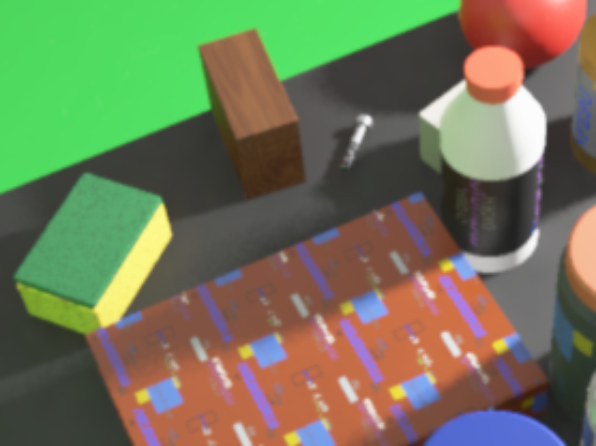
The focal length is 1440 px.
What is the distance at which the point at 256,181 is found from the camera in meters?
0.92

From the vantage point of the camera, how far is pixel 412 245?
855mm

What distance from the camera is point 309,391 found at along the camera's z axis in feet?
2.62

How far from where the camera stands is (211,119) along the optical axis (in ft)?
3.21

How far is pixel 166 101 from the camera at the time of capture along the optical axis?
1848 millimetres

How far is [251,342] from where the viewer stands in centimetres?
82.3

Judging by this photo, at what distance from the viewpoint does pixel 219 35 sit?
6.273 ft

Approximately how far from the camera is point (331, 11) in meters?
1.92
